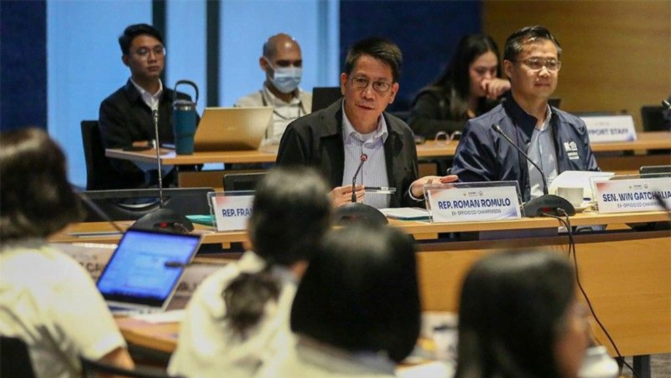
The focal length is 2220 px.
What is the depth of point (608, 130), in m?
11.93
